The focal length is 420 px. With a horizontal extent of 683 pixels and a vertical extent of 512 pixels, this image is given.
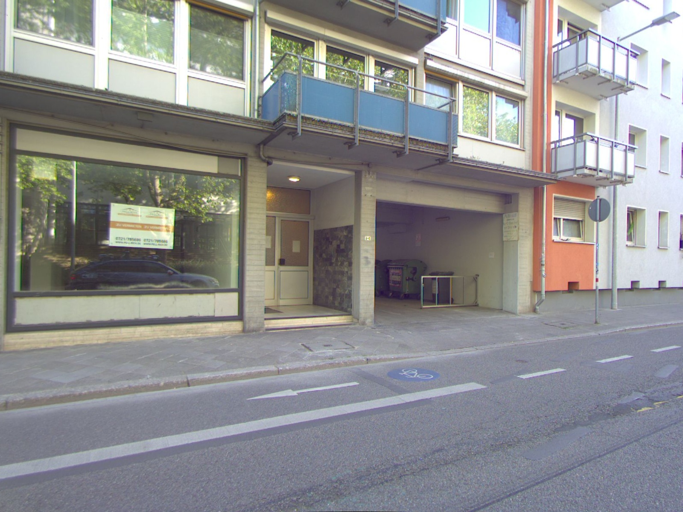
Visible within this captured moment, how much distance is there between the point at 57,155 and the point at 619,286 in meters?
16.4

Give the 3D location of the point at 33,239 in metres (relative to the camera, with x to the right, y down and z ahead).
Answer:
(-7.81, -0.40, 11.01)

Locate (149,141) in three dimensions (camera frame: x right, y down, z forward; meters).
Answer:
(-3.33, -1.92, 7.46)

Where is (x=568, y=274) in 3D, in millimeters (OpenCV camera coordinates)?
(7078, 560, 12791)

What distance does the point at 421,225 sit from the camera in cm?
1598

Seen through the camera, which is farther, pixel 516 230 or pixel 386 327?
pixel 516 230

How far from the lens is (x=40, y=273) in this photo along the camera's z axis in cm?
1108

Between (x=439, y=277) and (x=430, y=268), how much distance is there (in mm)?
1226

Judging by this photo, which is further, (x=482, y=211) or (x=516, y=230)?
(x=482, y=211)

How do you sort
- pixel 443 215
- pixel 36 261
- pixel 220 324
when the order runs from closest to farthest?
pixel 220 324, pixel 36 261, pixel 443 215

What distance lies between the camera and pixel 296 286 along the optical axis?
1141 cm

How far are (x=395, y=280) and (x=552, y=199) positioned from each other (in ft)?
19.2

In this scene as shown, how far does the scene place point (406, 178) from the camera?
10.7 meters

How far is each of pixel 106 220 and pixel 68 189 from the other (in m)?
7.62

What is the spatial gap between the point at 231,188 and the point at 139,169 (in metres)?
1.70

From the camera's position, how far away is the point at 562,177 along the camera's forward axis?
1263cm

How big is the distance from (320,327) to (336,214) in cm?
293

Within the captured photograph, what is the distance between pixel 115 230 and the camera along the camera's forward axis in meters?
7.33

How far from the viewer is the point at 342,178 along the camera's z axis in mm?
10070

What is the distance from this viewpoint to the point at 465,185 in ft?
38.3

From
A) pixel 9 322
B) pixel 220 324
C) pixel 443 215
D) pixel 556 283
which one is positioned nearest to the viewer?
pixel 9 322

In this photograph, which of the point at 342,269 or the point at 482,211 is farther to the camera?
the point at 482,211

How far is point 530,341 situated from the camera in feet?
27.0
